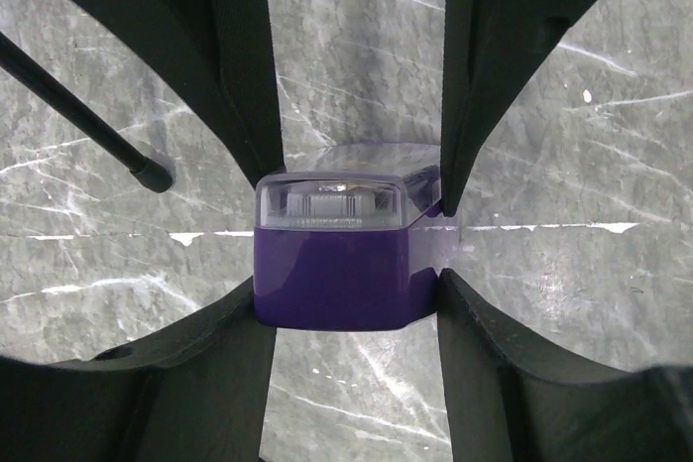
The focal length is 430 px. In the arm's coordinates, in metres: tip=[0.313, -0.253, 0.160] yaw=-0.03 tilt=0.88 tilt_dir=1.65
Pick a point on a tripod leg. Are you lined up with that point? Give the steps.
Tripod leg: at (107, 139)
Where the gripper would land if lowered straight down: (362, 276)
Error right in the picture ≈ -0.174 m
Error up in the picture ≈ 0.067 m
Picture right, in the arm's axes = (cos(yaw), sin(yaw)) = (cos(-0.03), sin(-0.03)) = (1.000, -0.030)
Picture up, in the arm's axes = (-sin(yaw), cos(yaw)) = (0.030, 1.000)
Move = error right * picture right + error up * picture up = -0.174 * (1.000, -0.030) + 0.067 * (0.030, 1.000) = (-0.172, 0.072) m
New position = tip + move = (0.313, -0.253) + (-0.172, 0.072) = (0.141, -0.181) m
Distance to move = sqrt((-0.172)^2 + 0.072^2) = 0.186 m
Lined up (within 0.02 m)? 0.186 >= 0.02, so no
